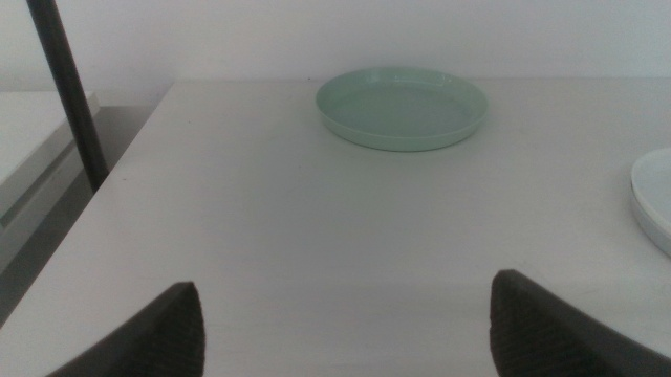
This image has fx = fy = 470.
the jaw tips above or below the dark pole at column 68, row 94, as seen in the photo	below
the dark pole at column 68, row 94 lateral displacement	left: 22 centimeters
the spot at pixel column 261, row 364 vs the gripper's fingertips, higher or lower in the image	lower
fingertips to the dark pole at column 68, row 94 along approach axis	30 centimeters
